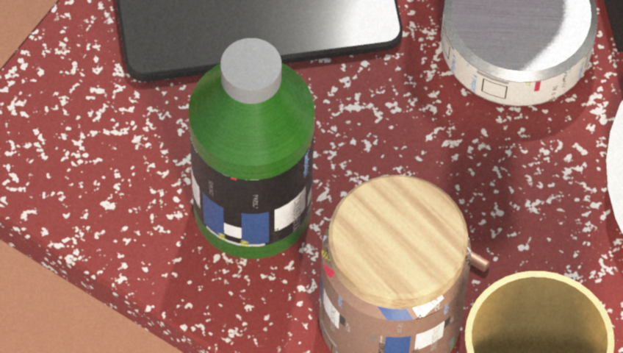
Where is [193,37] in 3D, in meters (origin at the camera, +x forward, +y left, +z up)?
(1.434, 0.066, 0.077)

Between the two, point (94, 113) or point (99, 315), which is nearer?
point (94, 113)

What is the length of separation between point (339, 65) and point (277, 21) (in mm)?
43

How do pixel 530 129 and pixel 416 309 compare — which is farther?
pixel 530 129

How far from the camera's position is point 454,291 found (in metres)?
1.28

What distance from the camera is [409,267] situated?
4.153 ft

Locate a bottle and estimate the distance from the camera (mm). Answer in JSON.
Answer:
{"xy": [251, 152], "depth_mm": 1283}

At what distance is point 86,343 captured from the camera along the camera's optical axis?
2204mm

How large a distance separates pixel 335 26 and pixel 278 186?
158 mm

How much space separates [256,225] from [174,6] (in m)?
0.16

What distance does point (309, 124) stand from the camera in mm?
1296

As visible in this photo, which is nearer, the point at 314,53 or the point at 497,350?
the point at 497,350

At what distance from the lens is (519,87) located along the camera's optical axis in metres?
1.40

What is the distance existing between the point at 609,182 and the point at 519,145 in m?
0.06

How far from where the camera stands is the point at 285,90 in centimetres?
128.1

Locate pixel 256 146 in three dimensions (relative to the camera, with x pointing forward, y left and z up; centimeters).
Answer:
(128.1, 2.7, 1.5)

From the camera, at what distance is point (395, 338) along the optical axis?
129.3 cm

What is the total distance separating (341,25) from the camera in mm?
1440
